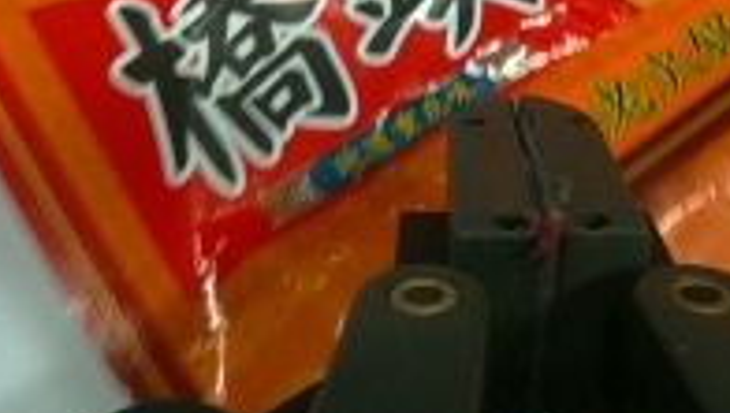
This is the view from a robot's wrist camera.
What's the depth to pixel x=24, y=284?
Around 12.1cm
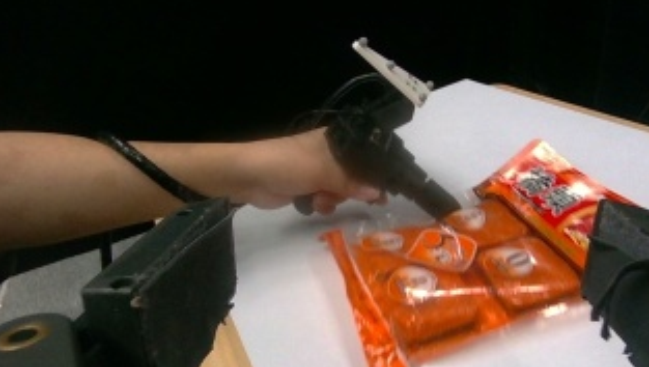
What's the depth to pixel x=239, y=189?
Around 40.5cm
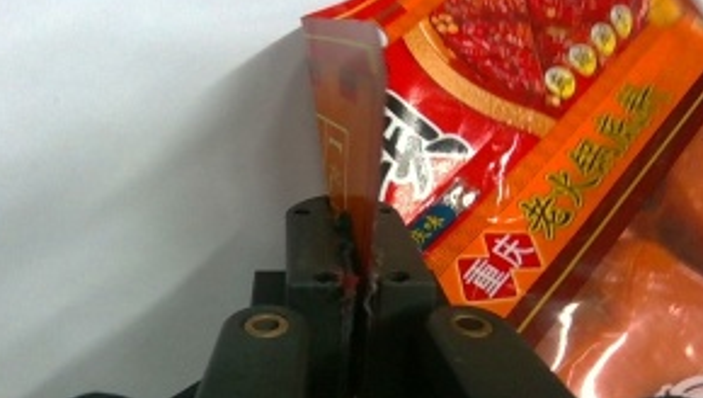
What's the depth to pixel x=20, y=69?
Around 10.7cm
